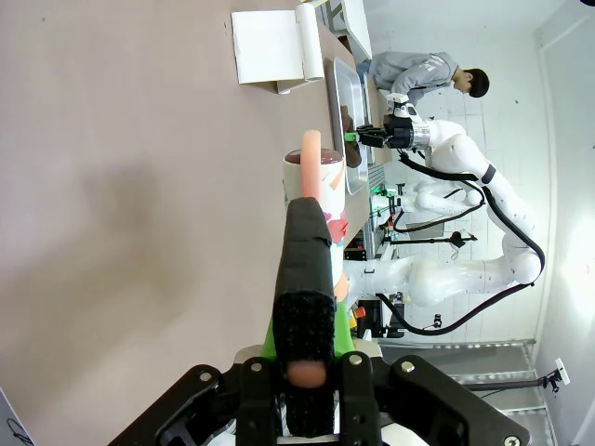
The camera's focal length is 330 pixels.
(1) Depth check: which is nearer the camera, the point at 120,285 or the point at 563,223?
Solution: The point at 120,285.
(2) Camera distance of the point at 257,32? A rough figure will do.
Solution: 15 in.
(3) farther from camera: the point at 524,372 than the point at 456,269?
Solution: Yes.
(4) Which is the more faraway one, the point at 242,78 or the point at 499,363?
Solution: The point at 499,363.
